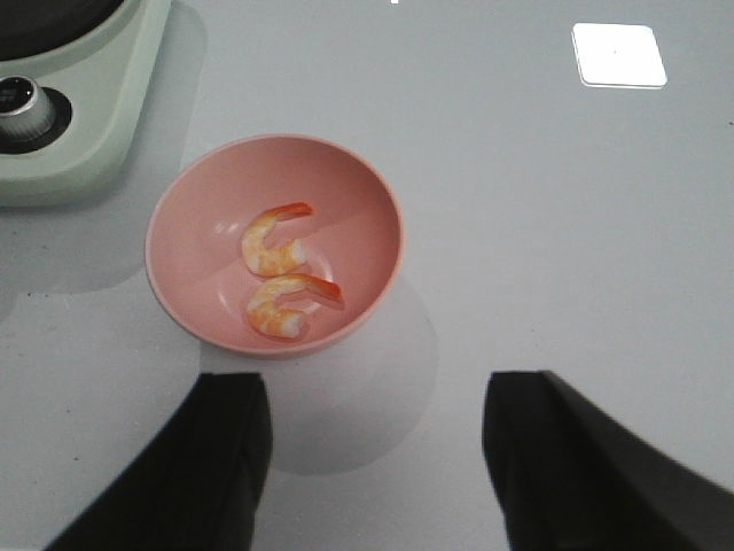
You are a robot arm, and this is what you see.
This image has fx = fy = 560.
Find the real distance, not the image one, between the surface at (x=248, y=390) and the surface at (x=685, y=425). 29.3cm
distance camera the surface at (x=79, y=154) 32.0cm
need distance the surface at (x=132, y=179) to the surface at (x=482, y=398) 26.7cm
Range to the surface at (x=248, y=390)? 10.6cm
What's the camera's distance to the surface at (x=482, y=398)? 31.7cm
